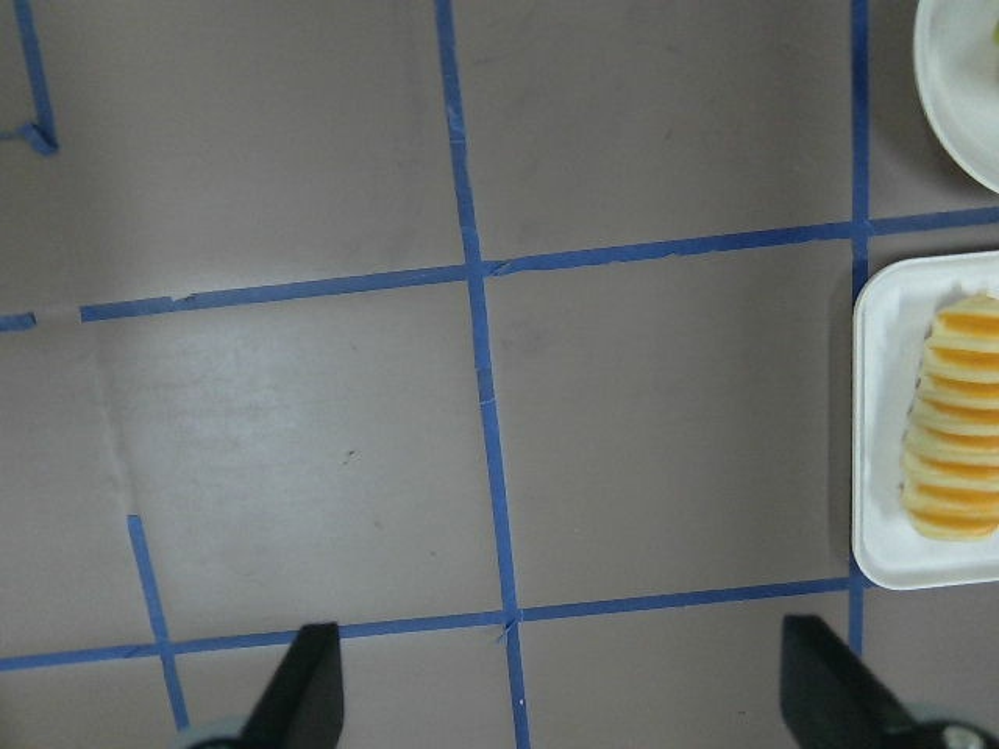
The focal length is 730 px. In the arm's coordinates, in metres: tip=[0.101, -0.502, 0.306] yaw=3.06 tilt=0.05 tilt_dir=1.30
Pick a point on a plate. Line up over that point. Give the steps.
Plate: pixel (899, 300)
Spot straight below the gripper: (527, 387)
Offset right in the picture ≈ 0.232 m
Offset up in the picture ≈ 0.052 m
Picture right, in the arm's axes = (cos(yaw), sin(yaw)) = (cos(3.06), sin(3.06)) = (-0.997, 0.082)
Picture up, in the arm's axes = (-sin(yaw), cos(yaw)) = (-0.082, -0.997)
Move = offset right × picture right + offset up × picture up = 0.232 × (-0.997, 0.082) + 0.052 × (-0.082, -0.997) = (-0.236, -0.033) m
Goal = tip + move = (0.101, -0.502) + (-0.236, -0.033) = (-0.135, -0.535) m
Distance to move = √((-0.236)² + (-0.033)²) = 0.238 m
Lined up to begin with (within 0.02 m)? 0.238 ≥ 0.02, so no
